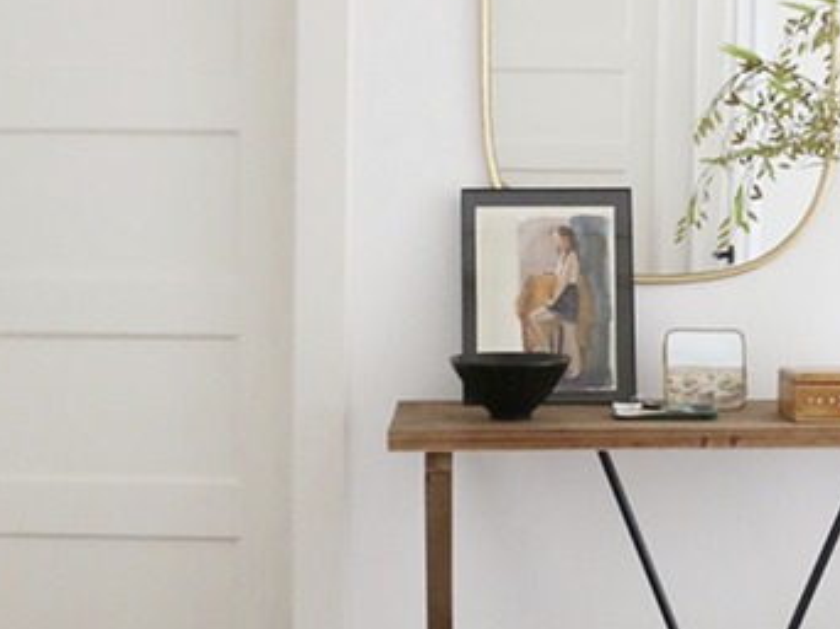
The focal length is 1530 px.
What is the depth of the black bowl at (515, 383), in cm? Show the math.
Opposite edges: (454, 373), (565, 373)
Physical span ≈ 17.4 cm
Span in the image = 565 - 454 = 111 px
Depth = focal length · physical span / span in the image = 1530 · 17.4 / 111 = 239.8 cm
